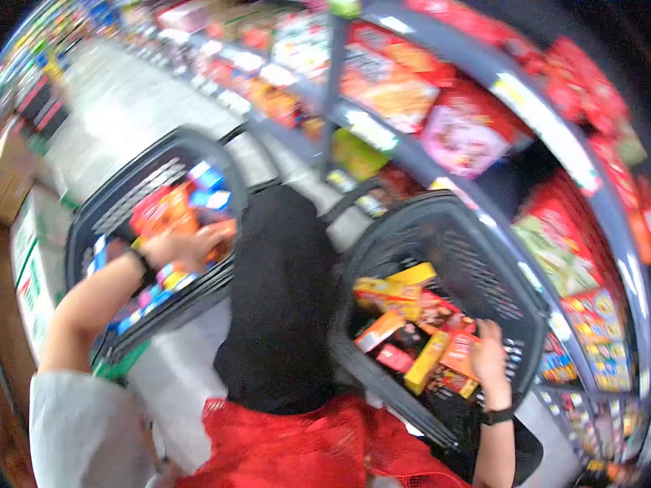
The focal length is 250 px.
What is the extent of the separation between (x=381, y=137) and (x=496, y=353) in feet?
1.592

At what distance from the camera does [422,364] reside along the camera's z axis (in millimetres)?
478

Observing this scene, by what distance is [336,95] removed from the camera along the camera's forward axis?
1.694 feet

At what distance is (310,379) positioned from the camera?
32.8 centimetres

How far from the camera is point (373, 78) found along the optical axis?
0.421 m

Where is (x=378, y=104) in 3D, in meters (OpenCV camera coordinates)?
(0.113, -0.303, 0.471)

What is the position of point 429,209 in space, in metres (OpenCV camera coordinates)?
(0.190, -0.066, 0.431)

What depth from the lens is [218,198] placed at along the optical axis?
475mm

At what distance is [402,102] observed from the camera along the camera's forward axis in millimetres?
435

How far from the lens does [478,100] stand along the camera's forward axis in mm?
330

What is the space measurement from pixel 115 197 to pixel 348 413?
0.664 m

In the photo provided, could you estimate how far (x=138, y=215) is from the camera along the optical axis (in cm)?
49.4

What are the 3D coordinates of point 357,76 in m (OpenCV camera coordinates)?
(0.067, -0.355, 0.440)

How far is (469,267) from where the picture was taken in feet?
1.681

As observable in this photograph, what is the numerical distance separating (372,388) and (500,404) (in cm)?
22.0

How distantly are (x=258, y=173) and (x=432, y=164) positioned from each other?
339 mm

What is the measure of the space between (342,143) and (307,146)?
0.680 feet

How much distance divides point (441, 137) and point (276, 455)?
0.577 meters
